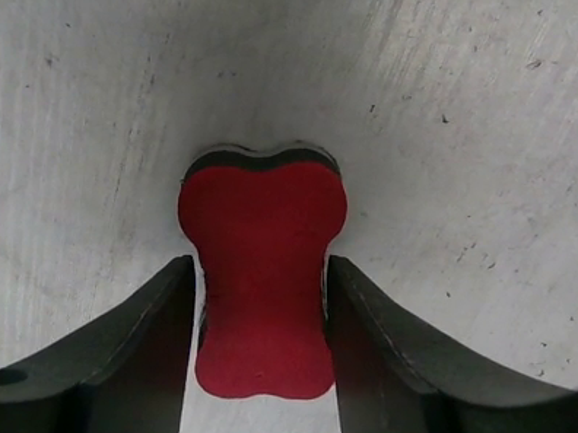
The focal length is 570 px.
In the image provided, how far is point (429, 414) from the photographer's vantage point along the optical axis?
0.061m

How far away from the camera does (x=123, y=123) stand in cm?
14.1

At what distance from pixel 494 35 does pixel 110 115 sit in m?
0.094

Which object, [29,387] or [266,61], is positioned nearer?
[29,387]

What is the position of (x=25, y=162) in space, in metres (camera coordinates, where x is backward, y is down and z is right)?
(-0.145, -0.014, -0.069)

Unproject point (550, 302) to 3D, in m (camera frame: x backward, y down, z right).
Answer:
(-0.170, 0.025, 0.076)

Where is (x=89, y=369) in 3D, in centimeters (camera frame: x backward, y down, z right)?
(-7.7, 2.1, -2.7)

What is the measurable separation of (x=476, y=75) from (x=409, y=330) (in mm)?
71

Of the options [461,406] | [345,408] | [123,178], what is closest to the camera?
[461,406]

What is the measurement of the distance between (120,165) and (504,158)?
99 millimetres

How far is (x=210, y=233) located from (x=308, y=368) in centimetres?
4.7

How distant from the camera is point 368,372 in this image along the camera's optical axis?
0.312 feet

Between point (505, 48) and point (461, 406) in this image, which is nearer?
point (461, 406)

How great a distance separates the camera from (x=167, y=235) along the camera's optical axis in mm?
156

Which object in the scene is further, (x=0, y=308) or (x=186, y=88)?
(x=0, y=308)

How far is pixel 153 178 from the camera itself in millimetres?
148

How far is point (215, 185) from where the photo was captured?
5.02 inches

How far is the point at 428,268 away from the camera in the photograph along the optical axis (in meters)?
0.163

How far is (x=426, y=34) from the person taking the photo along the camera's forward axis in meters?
0.133

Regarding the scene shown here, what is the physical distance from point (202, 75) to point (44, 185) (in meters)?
0.052

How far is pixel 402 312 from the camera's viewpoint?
10.6 cm

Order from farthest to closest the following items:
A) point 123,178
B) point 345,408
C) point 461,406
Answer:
point 123,178 → point 345,408 → point 461,406

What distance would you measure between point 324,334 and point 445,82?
0.230ft
